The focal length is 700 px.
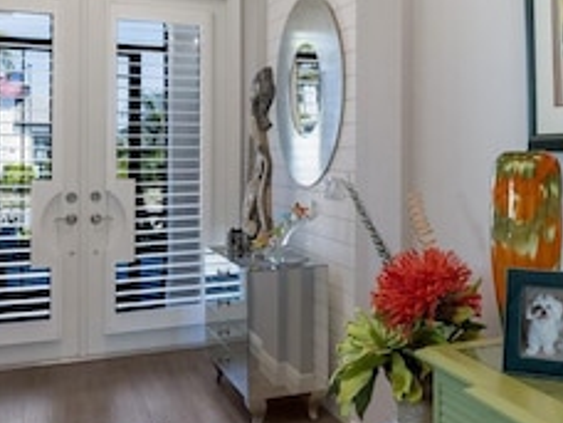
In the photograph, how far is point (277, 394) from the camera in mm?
3486

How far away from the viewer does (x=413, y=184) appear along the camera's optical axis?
8.03ft

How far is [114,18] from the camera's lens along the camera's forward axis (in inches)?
177

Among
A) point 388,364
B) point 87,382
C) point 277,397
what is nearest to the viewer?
point 388,364

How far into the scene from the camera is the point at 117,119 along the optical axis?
4569mm

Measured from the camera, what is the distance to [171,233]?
4726 mm

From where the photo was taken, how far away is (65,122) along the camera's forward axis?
446 cm

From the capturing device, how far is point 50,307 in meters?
4.56

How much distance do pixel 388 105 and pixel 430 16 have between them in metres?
0.37

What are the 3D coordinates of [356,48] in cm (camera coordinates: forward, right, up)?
(301, 34, 73)

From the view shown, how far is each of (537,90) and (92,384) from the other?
10.5ft

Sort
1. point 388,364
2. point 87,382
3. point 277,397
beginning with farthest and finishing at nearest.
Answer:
1. point 87,382
2. point 277,397
3. point 388,364

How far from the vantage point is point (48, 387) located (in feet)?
13.7

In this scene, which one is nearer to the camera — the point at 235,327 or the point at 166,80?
the point at 235,327

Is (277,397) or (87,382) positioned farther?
(87,382)

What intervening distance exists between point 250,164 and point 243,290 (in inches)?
39.4

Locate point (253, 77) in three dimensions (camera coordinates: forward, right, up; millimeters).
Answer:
(4682, -170, 908)

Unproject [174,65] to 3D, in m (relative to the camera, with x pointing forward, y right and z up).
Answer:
(4.66, -0.68, 0.98)

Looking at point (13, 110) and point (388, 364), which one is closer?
point (388, 364)

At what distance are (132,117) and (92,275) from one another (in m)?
1.03

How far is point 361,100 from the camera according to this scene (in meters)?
2.75

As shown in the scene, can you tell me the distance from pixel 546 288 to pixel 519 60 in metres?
0.75

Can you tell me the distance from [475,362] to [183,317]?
137 inches
